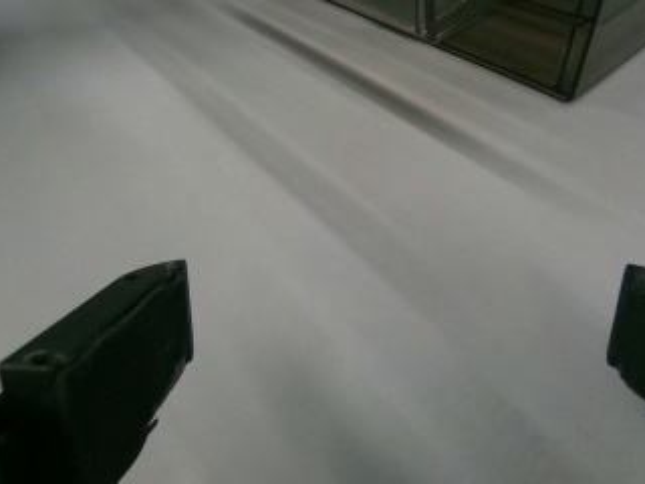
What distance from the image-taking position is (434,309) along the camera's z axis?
14.2 cm

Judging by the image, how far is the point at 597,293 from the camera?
13.4 centimetres

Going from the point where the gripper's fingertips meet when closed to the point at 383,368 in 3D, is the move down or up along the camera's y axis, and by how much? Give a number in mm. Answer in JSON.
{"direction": "down", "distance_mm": 32}

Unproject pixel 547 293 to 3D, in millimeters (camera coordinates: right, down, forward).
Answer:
(73, 17, 138)

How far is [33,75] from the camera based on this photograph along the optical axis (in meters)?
0.30

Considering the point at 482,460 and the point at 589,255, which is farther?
the point at 589,255

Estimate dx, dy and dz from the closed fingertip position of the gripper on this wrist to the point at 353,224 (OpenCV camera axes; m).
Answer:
(-0.005, -0.013, 0.059)

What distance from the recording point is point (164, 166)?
0.708ft

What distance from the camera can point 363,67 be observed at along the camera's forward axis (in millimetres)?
238

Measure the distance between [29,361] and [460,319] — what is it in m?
0.12

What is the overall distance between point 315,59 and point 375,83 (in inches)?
1.80

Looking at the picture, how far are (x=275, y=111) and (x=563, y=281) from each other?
6.20 inches

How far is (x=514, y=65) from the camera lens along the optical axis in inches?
8.09

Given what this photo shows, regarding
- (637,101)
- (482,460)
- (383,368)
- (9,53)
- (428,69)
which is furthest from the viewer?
(9,53)

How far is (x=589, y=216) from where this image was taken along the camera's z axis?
0.15 m

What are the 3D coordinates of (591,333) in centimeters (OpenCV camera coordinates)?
(8.2, 2.8, 12.7)

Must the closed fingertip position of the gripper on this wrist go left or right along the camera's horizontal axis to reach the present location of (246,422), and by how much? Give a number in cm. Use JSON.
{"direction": "left", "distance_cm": 3.9}

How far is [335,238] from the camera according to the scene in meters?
0.17

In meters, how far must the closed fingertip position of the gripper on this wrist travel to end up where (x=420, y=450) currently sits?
0.05

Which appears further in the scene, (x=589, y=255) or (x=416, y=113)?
(x=416, y=113)

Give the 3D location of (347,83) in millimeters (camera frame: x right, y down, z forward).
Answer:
(14, -84, 231)

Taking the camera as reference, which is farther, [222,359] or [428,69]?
[428,69]

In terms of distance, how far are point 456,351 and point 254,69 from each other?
0.20m

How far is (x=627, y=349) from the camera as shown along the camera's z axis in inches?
2.98

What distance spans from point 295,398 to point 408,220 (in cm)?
7.7

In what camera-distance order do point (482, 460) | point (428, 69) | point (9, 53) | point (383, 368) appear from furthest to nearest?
1. point (9, 53)
2. point (428, 69)
3. point (383, 368)
4. point (482, 460)

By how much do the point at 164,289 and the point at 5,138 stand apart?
244mm
